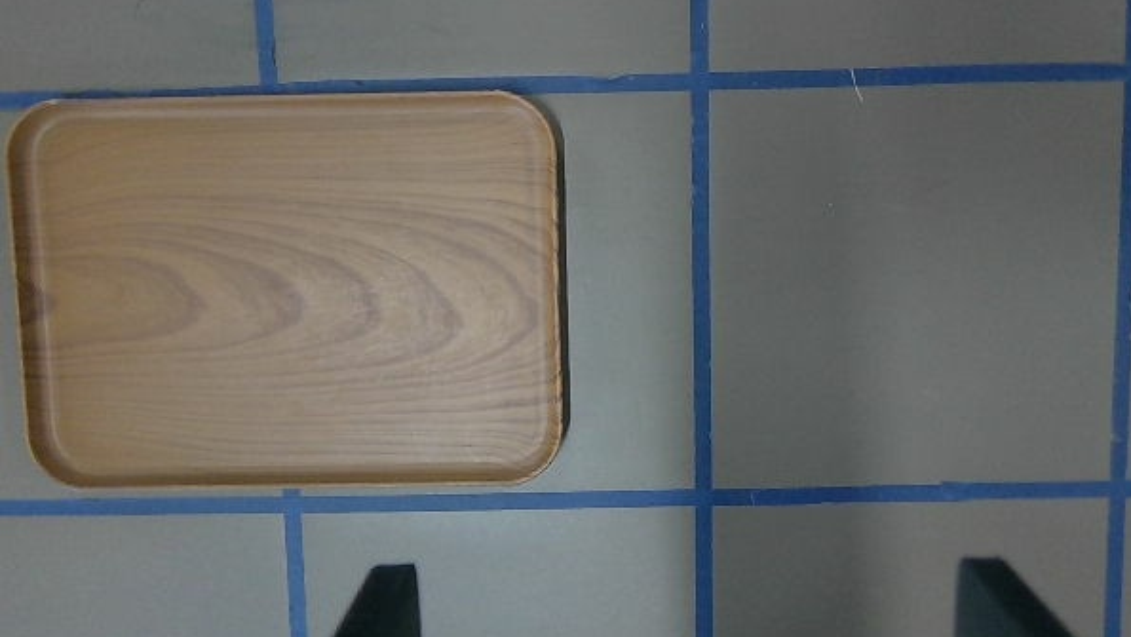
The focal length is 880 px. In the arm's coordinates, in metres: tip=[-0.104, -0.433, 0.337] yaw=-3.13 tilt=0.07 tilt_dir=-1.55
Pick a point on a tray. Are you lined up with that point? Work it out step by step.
Tray: pixel (286, 291)
Spot straight below the gripper: (640, 338)
Offset right in the picture ≈ -0.204 m
Offset up in the picture ≈ 0.031 m
Picture right, in the arm's axes = (cos(yaw), sin(yaw)) = (cos(-3.13), sin(-3.13)) = (-1.000, -0.012)
Picture up, in the arm's axes = (-sin(yaw), cos(yaw)) = (0.012, -1.000)
Move = offset right × picture right + offset up × picture up = -0.204 × (-1.000, -0.012) + 0.031 × (0.012, -1.000) = (0.204, -0.029) m
Target = tip + move = (-0.104, -0.433) + (0.204, -0.029) = (0.100, -0.462) m
Length of the move = √(0.204² + (-0.029)²) = 0.206 m
Lined up (within 0.02 m)? 0.206 ≥ 0.02, so no
